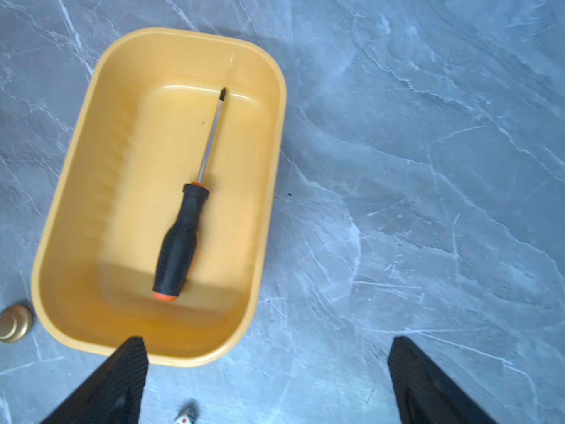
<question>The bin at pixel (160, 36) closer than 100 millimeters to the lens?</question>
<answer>No.</answer>
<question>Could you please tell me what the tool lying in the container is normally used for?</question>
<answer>It is a screwdriver, which is normally used for tightening or loosening screws.</answer>
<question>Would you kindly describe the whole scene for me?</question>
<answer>A yellow plastic tub sits on a grey-blue, marble-patterned surface, with a black-and-orange screwdriver lying inside it. A round, brass-coloured object is beside the tub at the left, and a small object is partly visible near the bottom edge. Two dark gripper fingers reach in from the bottom of the view.</answer>
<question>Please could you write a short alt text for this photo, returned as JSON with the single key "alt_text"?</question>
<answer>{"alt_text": "Top-down view of a screwdriver in a yellow tub on a grey marbled surface, with two dark gripper fingers at the bottom."}</answer>
